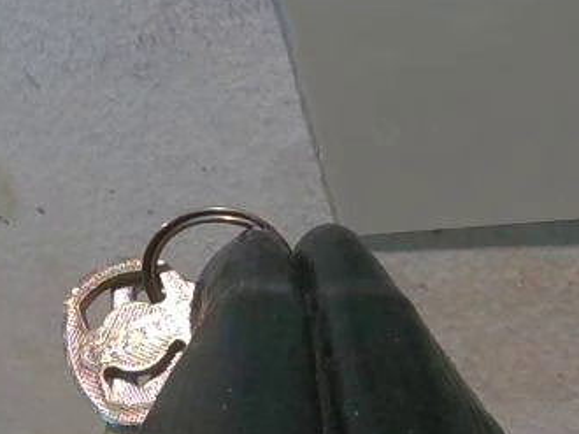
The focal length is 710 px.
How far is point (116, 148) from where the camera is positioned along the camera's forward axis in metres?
0.211

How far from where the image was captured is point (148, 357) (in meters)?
0.104

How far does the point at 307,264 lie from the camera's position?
3.38 inches

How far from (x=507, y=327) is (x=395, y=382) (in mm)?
119

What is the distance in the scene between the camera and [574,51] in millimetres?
135

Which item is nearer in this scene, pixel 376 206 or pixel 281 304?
pixel 281 304

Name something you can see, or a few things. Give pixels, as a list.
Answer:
- thin wire ring (195,232)

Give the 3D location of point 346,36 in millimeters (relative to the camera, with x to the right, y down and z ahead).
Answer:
(12, -40, 157)

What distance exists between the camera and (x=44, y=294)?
0.879ft

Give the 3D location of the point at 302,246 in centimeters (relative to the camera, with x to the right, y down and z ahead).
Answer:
(0.2, 0.4, 9.4)

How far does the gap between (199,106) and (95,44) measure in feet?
0.119

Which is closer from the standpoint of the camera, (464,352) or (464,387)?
(464,387)

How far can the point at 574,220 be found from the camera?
153 mm

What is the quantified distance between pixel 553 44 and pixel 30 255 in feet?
0.647

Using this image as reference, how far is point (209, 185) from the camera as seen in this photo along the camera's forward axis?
0.203m

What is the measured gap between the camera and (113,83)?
0.655 feet

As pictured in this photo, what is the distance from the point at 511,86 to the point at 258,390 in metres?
0.103

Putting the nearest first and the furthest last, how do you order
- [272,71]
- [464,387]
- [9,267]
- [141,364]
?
1. [464,387]
2. [141,364]
3. [272,71]
4. [9,267]
